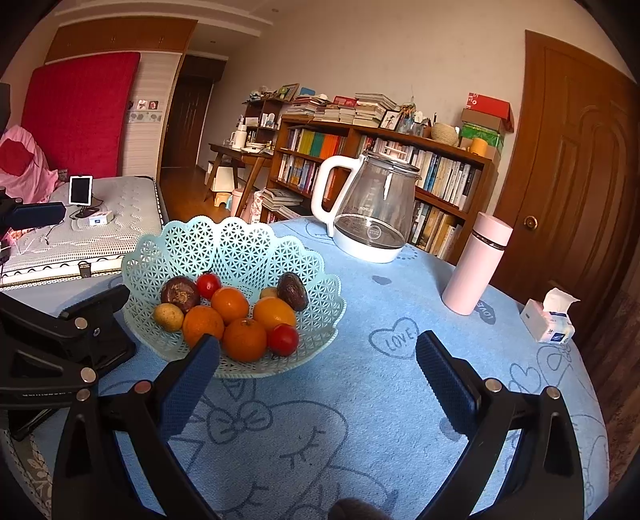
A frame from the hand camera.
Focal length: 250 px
Question: Please determine whether the point at (226, 115) is closer to the camera than the point at (190, 368).
Answer: No.

Question: The point at (482, 337) is less than 0.1 m from camera, true?
Answer: No.

Question: please estimate depth for the point at (366, 299)
No need to be exact. Reply in plain English.
Answer: Measured from the camera, the point at (366, 299) is 0.32 m away.

Question: depth from camera for the point at (167, 286)
No need to be exact. Reply in plain English.
Answer: From where the picture was taken, the point at (167, 286) is about 0.20 m away.

Question: Estimate, in the real 3D scene, the distance from the point at (190, 368) to the point at (167, 286). No need to be exact. Reply in plain English.
Answer: The distance from the point at (190, 368) to the point at (167, 286) is 0.15 m.

